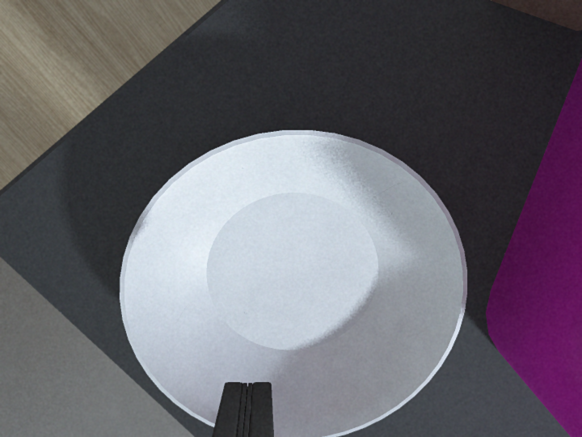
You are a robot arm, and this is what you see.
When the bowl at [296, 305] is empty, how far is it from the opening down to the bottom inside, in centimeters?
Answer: 2.4 cm
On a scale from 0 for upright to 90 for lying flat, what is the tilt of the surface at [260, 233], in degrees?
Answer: 90 deg
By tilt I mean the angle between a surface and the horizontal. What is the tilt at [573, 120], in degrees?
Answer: 90 deg
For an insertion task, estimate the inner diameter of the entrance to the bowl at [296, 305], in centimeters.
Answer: 11.8 cm
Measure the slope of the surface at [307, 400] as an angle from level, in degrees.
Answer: 43 deg
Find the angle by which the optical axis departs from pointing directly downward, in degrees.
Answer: 18 deg
